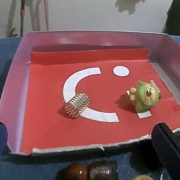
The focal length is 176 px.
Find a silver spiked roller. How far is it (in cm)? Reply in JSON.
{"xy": [77, 105], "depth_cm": 24.2}
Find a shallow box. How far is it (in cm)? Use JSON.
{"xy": [12, 74], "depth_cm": 22.6}
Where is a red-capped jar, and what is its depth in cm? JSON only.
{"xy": [90, 173], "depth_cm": 16.2}
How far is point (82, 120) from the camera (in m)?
0.25
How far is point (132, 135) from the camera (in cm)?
22.5
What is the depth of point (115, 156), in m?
0.20
